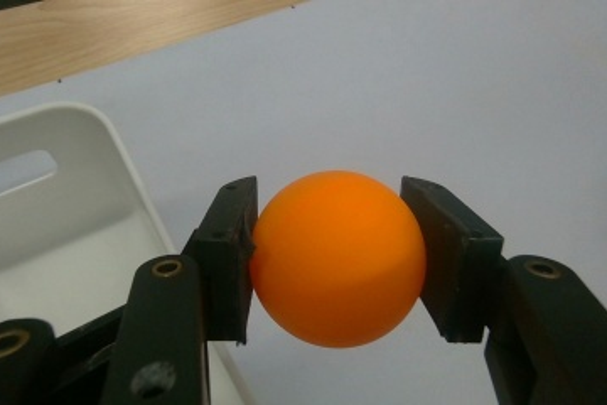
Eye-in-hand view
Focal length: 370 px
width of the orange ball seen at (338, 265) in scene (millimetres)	41
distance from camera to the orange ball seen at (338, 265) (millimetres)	80
